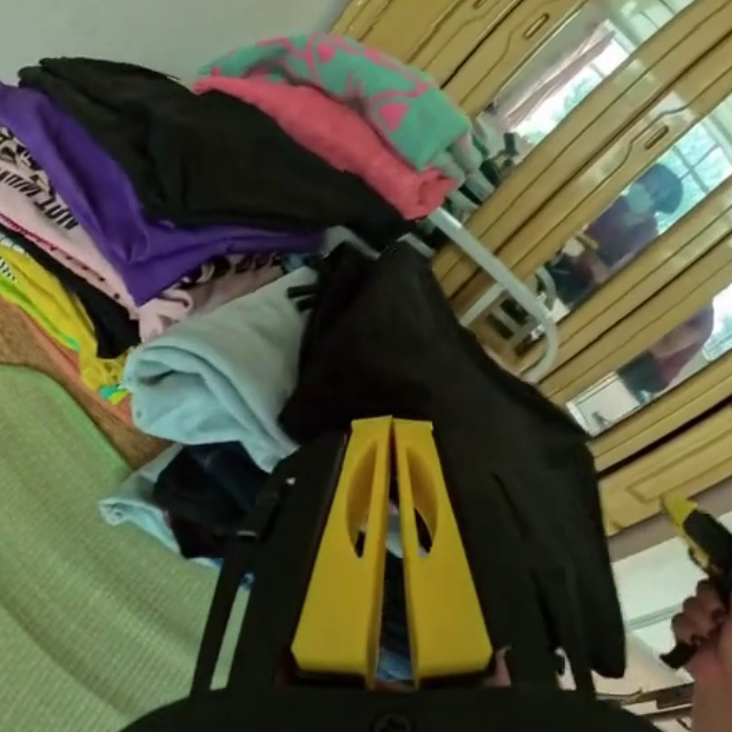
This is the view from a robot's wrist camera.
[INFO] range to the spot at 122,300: 44 centimeters
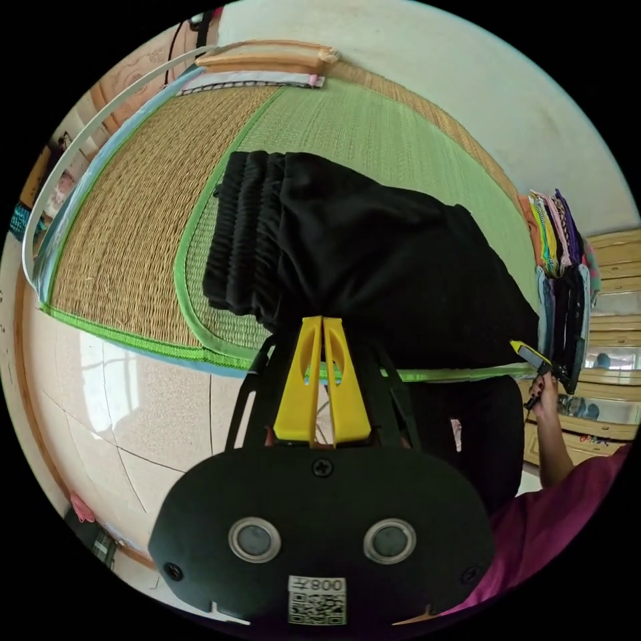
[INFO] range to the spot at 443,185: 47 centimeters
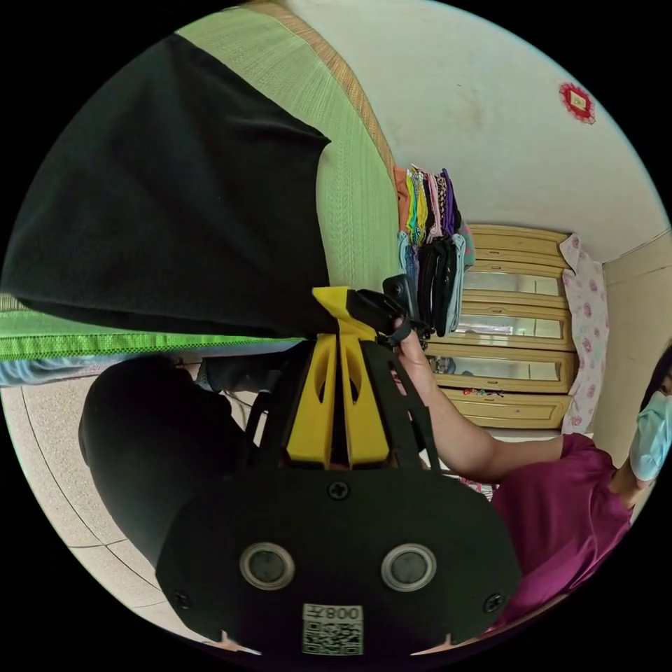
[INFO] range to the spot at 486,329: 222 centimeters
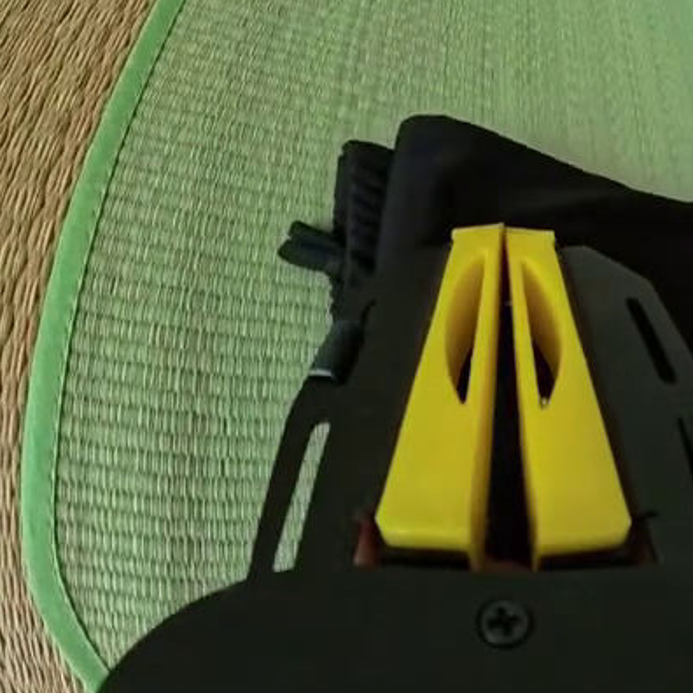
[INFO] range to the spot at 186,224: 32 centimeters
